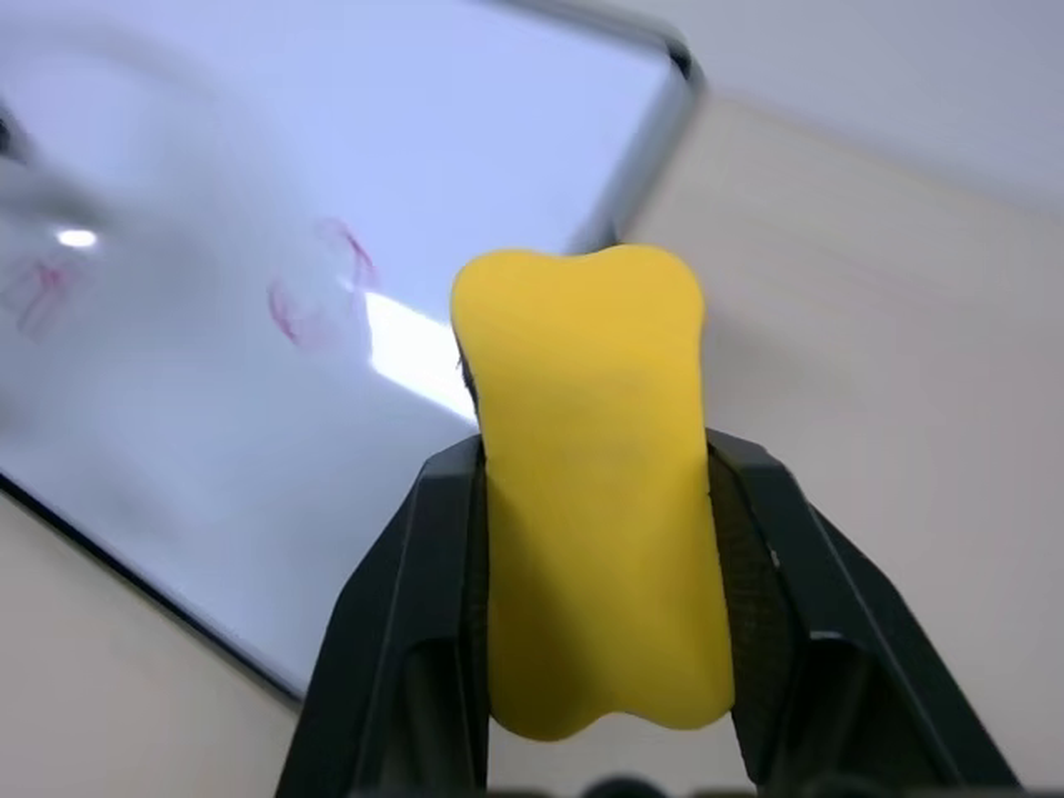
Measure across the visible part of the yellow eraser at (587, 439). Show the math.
Real size ≈ 6.3 cm
Endpoints: (573, 257), (609, 711)
Size in the image = √((609 − 573)² + (711 − 257)²) = 455 px
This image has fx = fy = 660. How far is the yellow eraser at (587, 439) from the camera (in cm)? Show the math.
Distance = focal length × real size ÷ size in the image = 660 × 6.3 ÷ 455 = 9.1 cm
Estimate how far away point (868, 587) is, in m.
0.07
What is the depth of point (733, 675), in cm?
8.0
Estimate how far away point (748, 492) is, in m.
0.08
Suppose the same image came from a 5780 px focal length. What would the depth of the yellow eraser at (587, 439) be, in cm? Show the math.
Distance = focal length × real size ÷ size in the image = 5780 × 6.3 ÷ 455 = 80.0 cm
